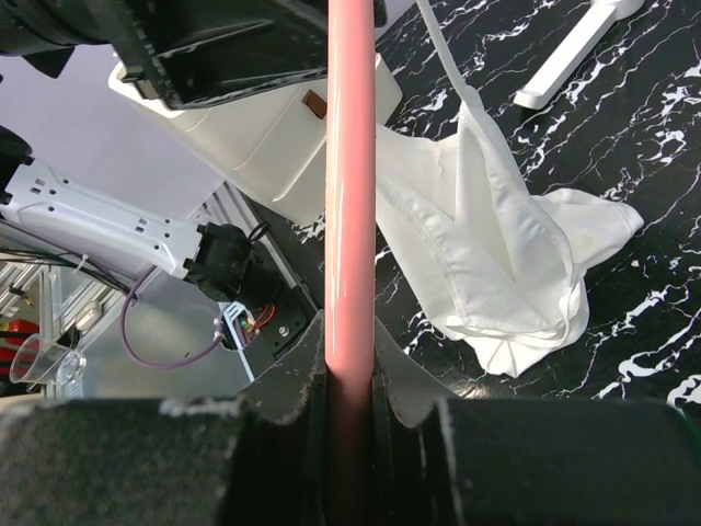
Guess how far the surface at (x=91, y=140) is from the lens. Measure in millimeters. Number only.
676
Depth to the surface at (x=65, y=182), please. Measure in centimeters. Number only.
46.9
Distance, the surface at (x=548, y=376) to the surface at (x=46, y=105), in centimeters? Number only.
75.0
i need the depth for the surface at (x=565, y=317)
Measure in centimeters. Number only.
35.3
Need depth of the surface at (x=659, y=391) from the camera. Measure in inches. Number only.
13.9
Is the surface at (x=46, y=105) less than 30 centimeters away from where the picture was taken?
No.
